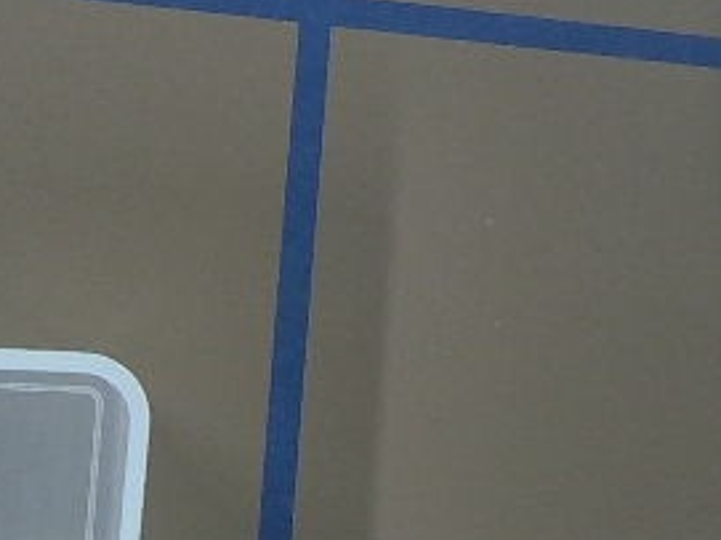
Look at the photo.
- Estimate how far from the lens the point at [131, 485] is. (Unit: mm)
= 268
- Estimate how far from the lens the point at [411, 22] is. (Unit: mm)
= 381
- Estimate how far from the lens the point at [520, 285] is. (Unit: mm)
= 385
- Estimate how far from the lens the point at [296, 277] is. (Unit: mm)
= 376
